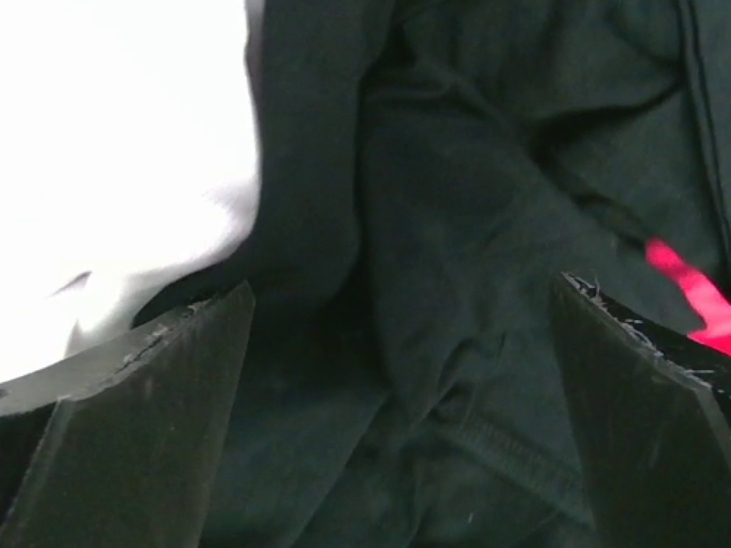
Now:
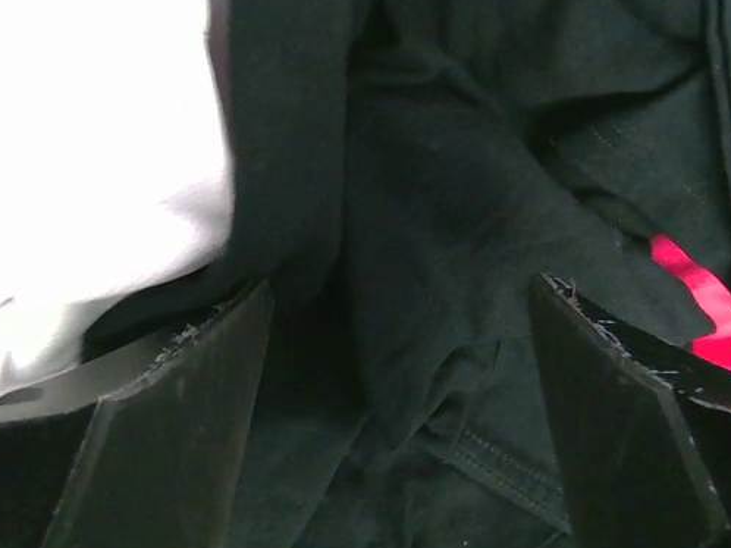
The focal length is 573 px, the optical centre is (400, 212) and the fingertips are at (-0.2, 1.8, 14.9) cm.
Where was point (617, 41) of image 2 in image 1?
[607, 61]
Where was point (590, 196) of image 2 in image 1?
[588, 201]
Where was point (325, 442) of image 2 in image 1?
[347, 421]
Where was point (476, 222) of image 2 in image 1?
[484, 223]
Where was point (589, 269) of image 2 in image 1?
[587, 268]
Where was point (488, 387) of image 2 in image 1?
[493, 375]
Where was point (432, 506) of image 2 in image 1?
[440, 482]
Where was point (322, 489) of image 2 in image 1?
[342, 464]
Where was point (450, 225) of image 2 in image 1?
[460, 226]
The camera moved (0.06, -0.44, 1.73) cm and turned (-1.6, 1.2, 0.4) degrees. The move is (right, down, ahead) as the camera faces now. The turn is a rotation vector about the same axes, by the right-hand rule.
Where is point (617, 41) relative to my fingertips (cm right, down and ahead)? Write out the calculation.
Same point in image 1: (607, 61)
Lens distortion: small
With the camera's turn undone = (607, 61) rotated by (1.6, -1.2, -0.4) degrees = (594, 44)
Disparity in x = 594 − 617 = -23 px
Pixels from centre = 594 − 400 = 194 px
Depth = (focal length × move right − pixels from centre × move ahead) / disparity = (573 × 0.06 − 194 × 1.73) / (-23) = (34.38 − 335.62) / (-23) = -301.24 / (-23) = 13.1 cm
Right of the camera = (x − centre x) × depth / focal length = (617 − 400) × 13.1 / 573 = 5.0 cm
Down from the camera = (y − centre y) × depth / focal length = (41 − 212) × 13.1 / 573 = -3.9 cm
Offset = (right, down, depth) − fingertips = (5.0, -3.9, 13.1) − (-0.2, 1.8, 14.9) = (5.2, -5.7, -1.8) cm
Between the fingers? no
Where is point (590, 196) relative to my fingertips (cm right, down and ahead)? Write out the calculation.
Same point in image 1: (588, 201)
Lens distortion: small
With the camera's turn undone = (588, 201) rotated by (1.6, -1.2, -0.4) degrees = (575, 184)
Disparity in x = 575 − 590 = -15 px
Pixels from centre = 575 − 400 = 175 px
Depth = (focal length × move right − pixels from centre × move ahead) / disparity = (573 × 0.06 − 175 × 1.73) / (-15) = (34.38 − 302.75) / (-15) = -268.37 / (-15) = 17.9 cm
Right of the camera = (x − centre x) × depth / focal length = (590 − 400) × 17.9 / 573 = 5.9 cm
Down from the camera = (y − centre y) × depth / focal length = (196 − 212) × 17.9 / 573 = -0.5 cm
Offset = (right, down, depth) − fingertips = (5.9, -0.5, 17.9) − (-0.2, 1.8, 14.9) = (6.1, -2.3, 3.0) cm
Between the fingers? no
